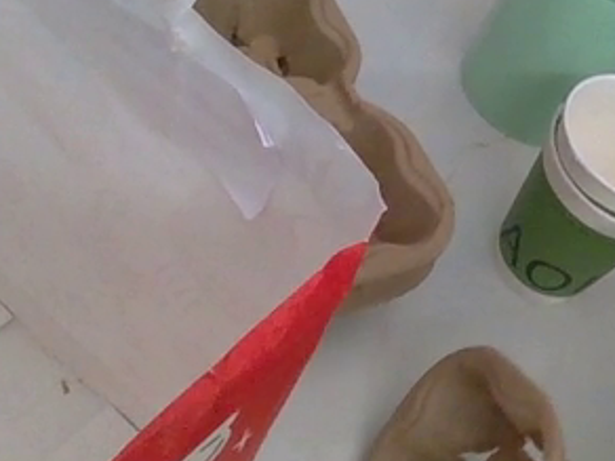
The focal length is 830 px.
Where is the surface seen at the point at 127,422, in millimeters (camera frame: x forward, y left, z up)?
(408, 84, -91)

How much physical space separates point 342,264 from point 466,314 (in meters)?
0.320

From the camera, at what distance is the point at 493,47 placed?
537mm

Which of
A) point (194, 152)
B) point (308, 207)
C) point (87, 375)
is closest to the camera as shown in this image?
point (308, 207)

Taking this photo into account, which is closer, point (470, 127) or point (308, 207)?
point (308, 207)

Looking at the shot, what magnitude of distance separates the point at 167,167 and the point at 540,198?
9.78 inches

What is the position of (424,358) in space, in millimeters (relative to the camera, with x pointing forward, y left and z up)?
(458, -65, -71)

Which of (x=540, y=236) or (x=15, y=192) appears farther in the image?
(x=540, y=236)

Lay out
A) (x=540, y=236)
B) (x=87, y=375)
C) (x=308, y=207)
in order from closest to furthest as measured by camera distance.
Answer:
(x=308, y=207)
(x=87, y=375)
(x=540, y=236)

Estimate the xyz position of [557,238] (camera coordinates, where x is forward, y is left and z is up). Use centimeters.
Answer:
(43.4, -13.5, -0.5)

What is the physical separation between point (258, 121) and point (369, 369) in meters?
0.271

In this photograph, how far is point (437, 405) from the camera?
39.1cm

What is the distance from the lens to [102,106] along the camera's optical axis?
0.252 metres

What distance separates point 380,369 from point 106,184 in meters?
0.218

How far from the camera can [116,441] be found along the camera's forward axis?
403 mm

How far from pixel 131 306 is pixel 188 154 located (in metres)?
0.105

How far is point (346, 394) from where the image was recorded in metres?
0.438

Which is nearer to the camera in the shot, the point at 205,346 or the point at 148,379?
the point at 205,346

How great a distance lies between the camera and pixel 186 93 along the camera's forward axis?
0.216 meters

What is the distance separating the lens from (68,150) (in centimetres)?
28.4

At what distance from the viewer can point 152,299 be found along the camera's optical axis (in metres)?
0.307

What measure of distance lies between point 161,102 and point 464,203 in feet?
1.074

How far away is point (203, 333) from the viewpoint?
0.295m
